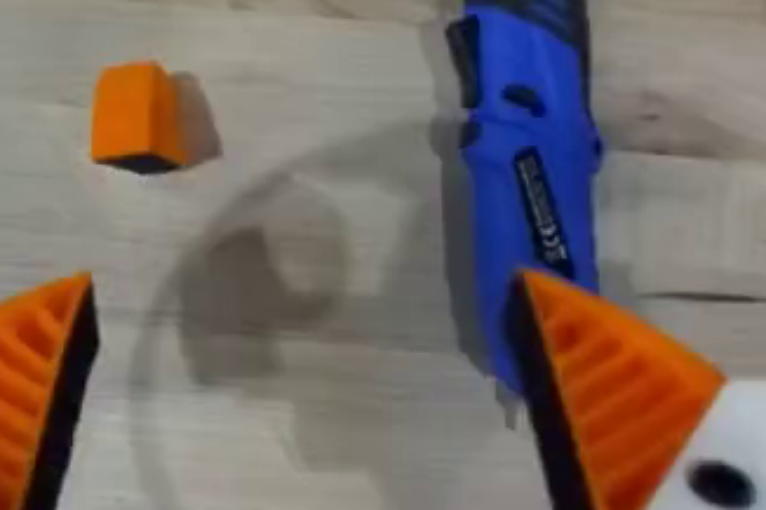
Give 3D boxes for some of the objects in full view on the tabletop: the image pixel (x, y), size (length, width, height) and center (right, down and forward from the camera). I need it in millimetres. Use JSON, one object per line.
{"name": "small orange block", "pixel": [135, 125], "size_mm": [36, 22, 88], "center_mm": [-89, -49, 314]}

